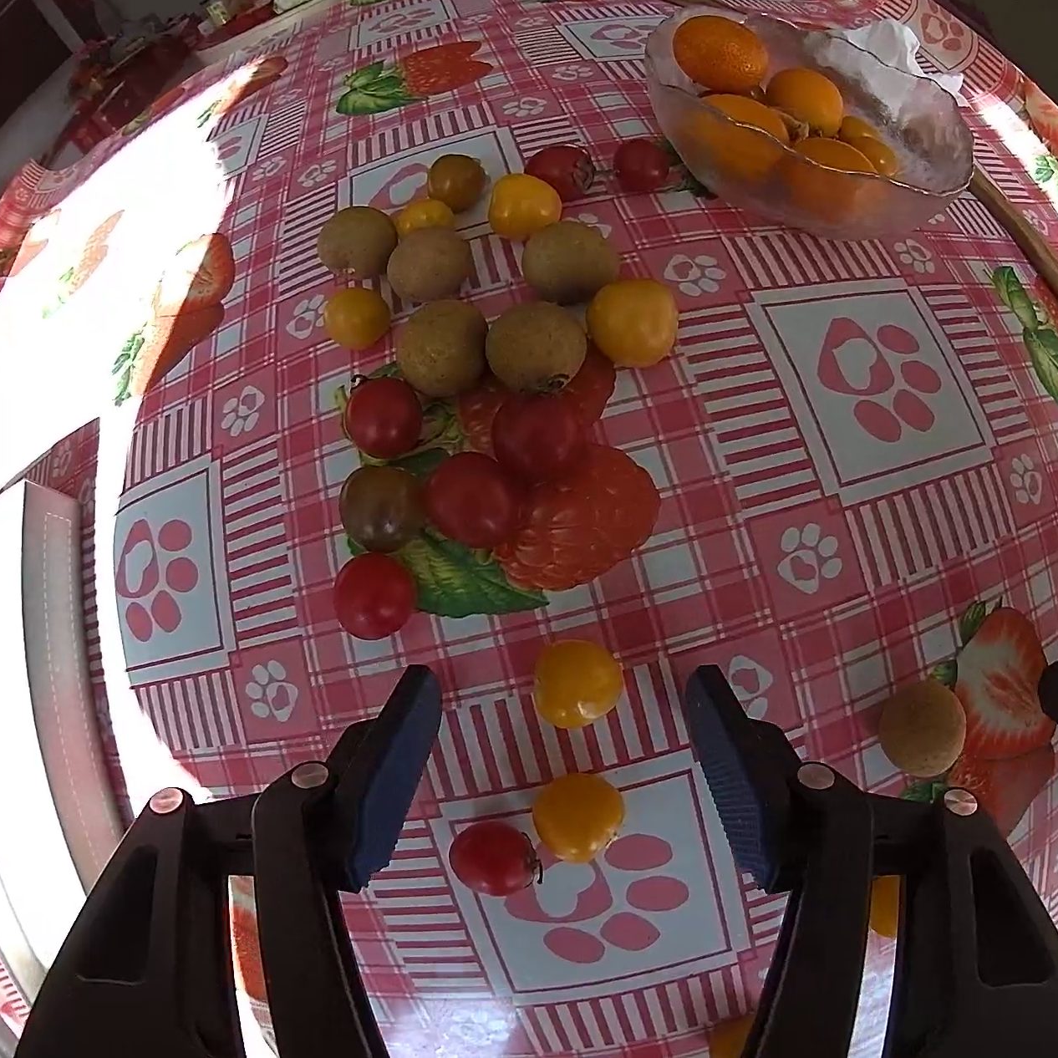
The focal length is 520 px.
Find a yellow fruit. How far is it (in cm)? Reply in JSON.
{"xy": [579, 683], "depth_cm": 11.0}
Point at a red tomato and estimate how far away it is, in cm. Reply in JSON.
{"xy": [493, 857], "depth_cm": 10.4}
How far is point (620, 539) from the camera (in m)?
0.130
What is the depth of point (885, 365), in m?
0.134
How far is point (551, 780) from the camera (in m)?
0.120
